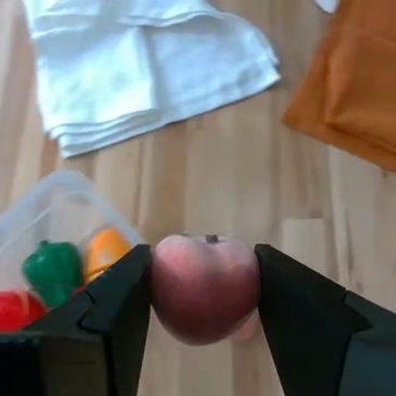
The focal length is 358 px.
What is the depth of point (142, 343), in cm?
8.7
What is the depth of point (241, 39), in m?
0.368
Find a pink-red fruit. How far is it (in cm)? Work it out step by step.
Pixel: (204, 288)
Endpoints: (205, 235), (205, 344)
Size in pixels = 344 − 235 = 109 px
Actual size ≈ 2.9 cm
Depth = focal length × actual size / size in pixels = 358 × 2.9 / 109 = 9.5 cm
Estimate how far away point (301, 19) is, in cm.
37.1
